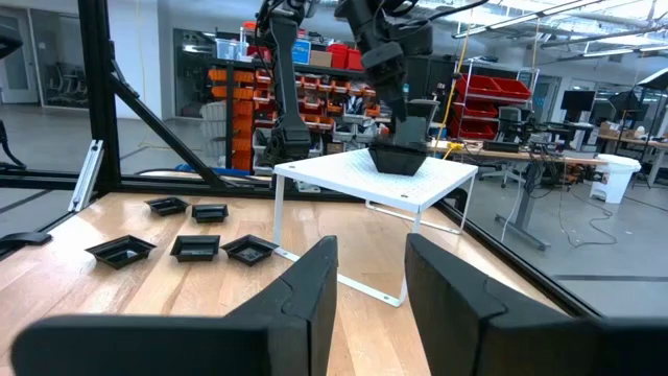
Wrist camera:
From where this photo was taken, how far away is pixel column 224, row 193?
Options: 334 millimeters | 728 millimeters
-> 728 millimeters
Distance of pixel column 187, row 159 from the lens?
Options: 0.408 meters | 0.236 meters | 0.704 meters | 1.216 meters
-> 0.704 meters
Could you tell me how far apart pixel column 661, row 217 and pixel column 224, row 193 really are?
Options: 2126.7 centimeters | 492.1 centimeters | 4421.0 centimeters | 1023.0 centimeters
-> 492.1 centimeters
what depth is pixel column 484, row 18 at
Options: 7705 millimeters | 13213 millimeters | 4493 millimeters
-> 4493 millimeters
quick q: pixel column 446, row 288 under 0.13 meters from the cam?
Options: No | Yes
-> Yes
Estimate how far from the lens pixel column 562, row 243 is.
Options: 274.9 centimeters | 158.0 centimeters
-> 274.9 centimeters
